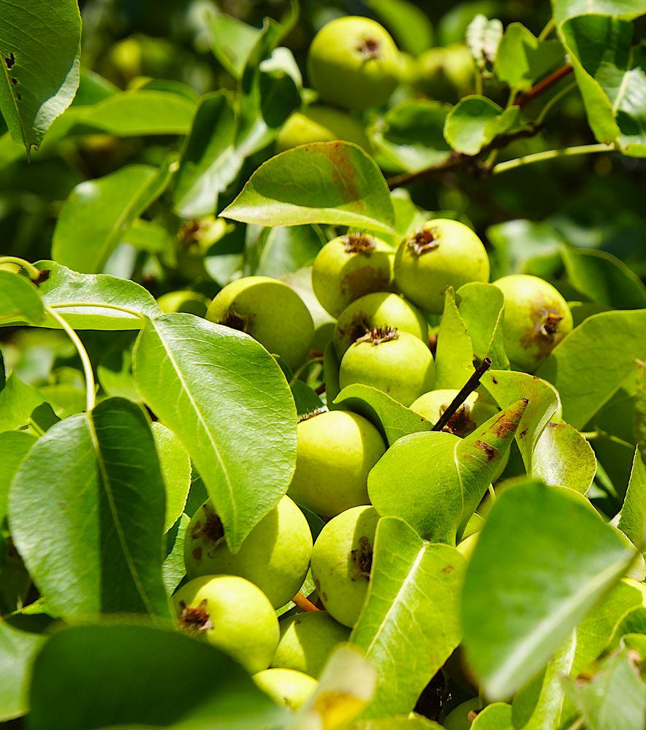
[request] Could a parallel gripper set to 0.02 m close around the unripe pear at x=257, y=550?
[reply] No
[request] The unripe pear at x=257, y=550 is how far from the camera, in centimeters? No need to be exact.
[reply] 30
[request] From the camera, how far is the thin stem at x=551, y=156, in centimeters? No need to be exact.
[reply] 46
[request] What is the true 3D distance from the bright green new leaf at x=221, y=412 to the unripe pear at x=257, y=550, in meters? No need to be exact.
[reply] 0.04
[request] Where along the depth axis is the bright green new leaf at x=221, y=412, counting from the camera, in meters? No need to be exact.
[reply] 0.31
